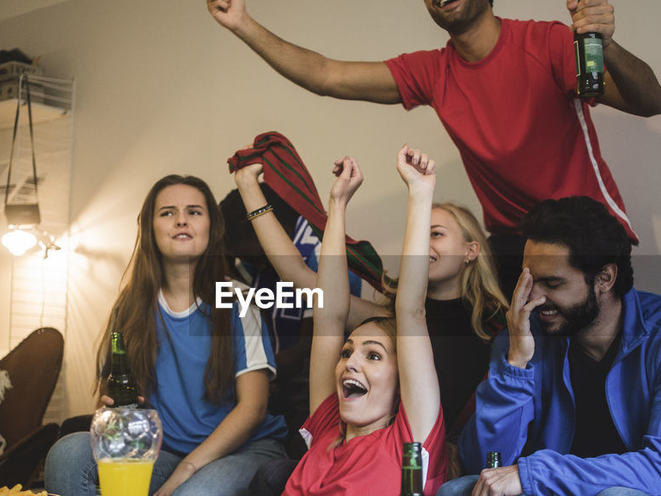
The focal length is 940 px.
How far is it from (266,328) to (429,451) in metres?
0.97

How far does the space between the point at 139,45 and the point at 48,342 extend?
1530 millimetres

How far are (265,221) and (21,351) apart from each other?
1495 mm

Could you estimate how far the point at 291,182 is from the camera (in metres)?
2.94

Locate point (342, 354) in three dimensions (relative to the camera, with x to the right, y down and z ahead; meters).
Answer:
(0.03, 0.25, 2.17)

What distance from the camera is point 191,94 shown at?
4181 mm

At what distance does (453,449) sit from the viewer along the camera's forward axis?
7.21 ft

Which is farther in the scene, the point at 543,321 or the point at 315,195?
the point at 315,195

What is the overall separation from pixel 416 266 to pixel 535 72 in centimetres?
90

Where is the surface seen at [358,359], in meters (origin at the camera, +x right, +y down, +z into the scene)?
(0.06, 0.25, 2.10)

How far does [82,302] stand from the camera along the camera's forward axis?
4.48 metres

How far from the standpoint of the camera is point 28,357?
3682 mm

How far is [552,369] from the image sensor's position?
2158mm

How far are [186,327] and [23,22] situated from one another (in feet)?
9.38

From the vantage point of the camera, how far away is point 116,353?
1.98 metres

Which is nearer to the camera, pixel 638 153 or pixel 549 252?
pixel 549 252

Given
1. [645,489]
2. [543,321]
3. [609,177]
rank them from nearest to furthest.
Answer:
[645,489] → [543,321] → [609,177]

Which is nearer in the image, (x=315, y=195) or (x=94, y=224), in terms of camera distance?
(x=315, y=195)

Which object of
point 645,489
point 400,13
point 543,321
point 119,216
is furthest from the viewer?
point 119,216

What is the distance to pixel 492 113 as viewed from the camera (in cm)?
276

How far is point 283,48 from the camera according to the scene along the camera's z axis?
2.95 meters

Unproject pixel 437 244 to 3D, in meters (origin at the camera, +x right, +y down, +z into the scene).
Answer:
(0.29, -0.01, 2.56)

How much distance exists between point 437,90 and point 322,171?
35.5 inches
